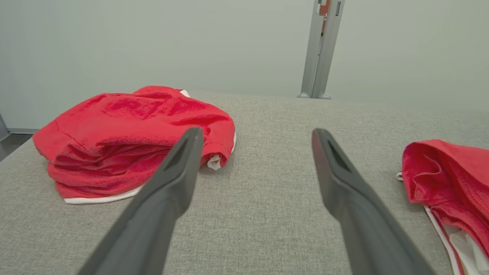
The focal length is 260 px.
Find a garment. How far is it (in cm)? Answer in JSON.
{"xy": [105, 142], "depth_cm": 23.2}
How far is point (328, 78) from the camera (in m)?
0.780
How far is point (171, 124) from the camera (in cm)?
28.2
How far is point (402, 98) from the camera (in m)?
0.801
